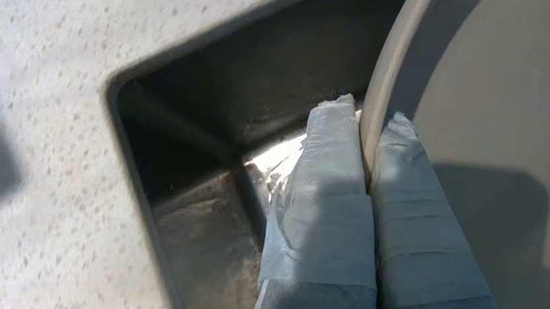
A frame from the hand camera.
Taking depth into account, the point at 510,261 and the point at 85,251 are 21.5 cm apart.
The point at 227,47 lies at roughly 27.9 cm from the camera.
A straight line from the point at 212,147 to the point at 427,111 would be 29.0 cm long.
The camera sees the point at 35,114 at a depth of 27.3 cm.
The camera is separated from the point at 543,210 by 16.6 cm.
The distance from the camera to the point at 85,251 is 24.8 cm.
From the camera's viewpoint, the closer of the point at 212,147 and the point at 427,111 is the point at 427,111.
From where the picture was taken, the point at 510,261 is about 16.5 cm away.
